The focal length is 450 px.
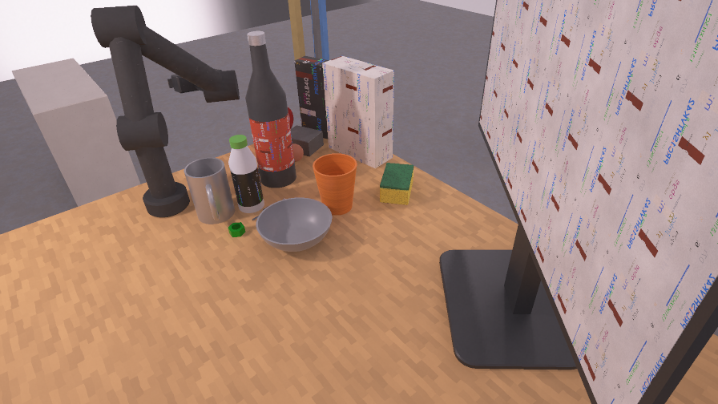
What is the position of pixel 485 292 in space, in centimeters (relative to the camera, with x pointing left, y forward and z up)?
(-18.9, 67.1, -13.5)

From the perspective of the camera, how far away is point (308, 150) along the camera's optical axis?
1017 millimetres

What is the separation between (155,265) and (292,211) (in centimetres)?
24.9

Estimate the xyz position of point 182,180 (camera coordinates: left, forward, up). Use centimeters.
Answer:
(37.9, 96.1, 4.6)

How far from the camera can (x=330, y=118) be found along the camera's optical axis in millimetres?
1006

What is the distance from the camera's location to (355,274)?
0.721m

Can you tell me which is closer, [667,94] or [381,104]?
[667,94]

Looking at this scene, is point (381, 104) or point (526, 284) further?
point (381, 104)

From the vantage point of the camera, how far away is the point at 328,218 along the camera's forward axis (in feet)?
2.578

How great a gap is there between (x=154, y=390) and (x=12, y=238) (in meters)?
0.484

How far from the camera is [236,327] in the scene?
64.3cm

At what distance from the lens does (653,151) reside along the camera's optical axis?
29.5 centimetres

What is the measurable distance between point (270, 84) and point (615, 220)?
63.7 cm

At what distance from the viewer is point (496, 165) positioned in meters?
0.685

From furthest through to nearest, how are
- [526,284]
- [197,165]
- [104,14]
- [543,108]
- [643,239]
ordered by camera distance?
[197,165]
[104,14]
[526,284]
[543,108]
[643,239]

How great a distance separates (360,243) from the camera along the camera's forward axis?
0.783m

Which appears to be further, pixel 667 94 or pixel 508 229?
pixel 508 229

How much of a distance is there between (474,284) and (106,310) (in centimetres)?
55.9

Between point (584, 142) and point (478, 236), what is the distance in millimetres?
413

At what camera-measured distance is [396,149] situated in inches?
115.45

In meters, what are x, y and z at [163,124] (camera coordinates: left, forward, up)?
(0.349, 0.799, 0.138)

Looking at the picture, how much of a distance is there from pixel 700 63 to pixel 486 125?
1.619ft

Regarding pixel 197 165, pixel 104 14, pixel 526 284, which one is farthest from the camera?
pixel 197 165
